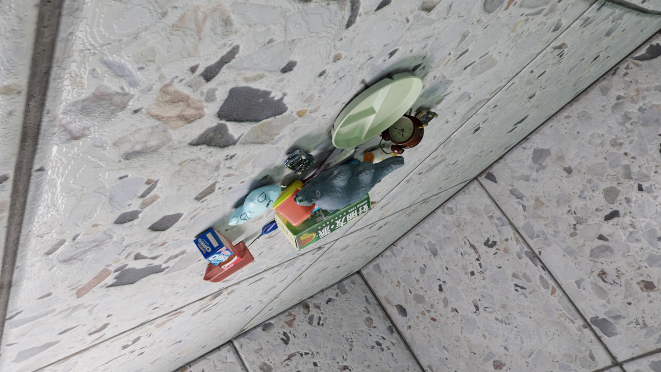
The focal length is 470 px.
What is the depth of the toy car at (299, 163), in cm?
99.3
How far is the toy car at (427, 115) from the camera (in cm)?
123.3
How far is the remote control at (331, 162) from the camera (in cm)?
114.2
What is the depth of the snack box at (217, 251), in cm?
116.5
